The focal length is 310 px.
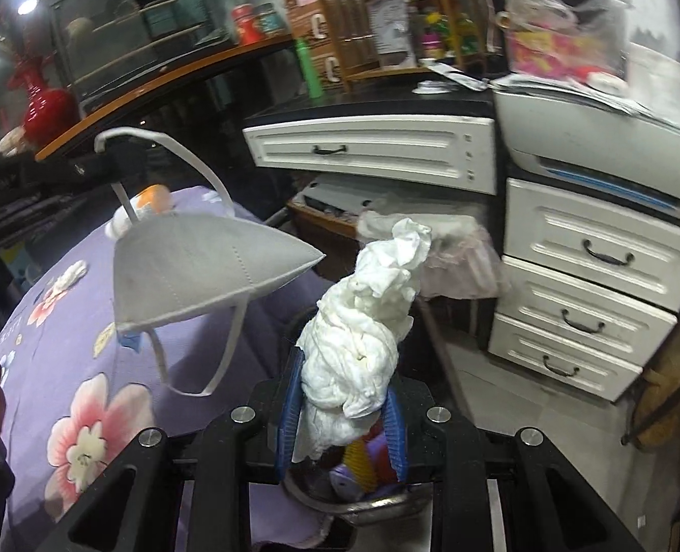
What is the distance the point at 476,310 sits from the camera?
0.85m

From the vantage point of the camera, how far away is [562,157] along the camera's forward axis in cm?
35.8

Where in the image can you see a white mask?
[202, 269]

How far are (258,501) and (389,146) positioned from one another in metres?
0.64

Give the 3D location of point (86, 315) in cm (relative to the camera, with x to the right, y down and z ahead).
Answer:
(-33.9, 5.2, 31.3)

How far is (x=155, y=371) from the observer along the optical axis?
209mm

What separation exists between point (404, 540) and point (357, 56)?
136.8 cm

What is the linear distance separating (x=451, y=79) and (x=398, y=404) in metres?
0.61

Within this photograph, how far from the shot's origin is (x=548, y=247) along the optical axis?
50.0 centimetres

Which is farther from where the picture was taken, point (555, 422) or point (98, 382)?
point (555, 422)

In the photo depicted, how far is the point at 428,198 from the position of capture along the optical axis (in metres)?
0.74

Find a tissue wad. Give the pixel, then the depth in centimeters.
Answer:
(363, 324), 9.9 centimeters

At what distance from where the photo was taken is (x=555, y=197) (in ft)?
1.41

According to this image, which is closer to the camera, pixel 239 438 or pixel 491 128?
pixel 239 438

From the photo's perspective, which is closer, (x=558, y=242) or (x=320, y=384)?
(x=320, y=384)

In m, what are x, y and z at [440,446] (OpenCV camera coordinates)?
(0.025, 0.043, 0.068)

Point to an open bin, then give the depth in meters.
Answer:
(374, 505), 0.235 meters

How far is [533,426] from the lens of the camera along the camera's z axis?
657 millimetres

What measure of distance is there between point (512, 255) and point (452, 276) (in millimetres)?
147

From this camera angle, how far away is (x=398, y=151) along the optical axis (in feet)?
1.97
